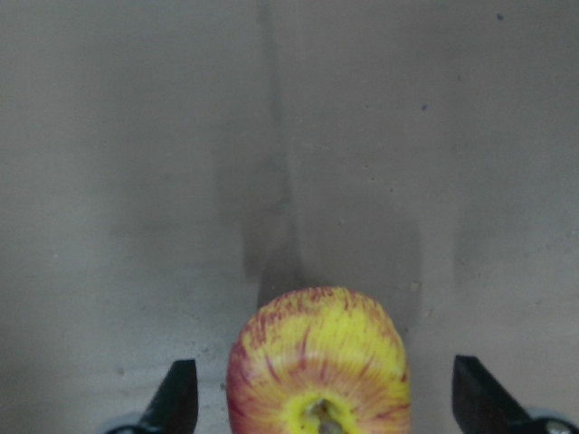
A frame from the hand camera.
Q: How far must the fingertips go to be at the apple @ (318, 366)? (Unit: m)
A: 0.038
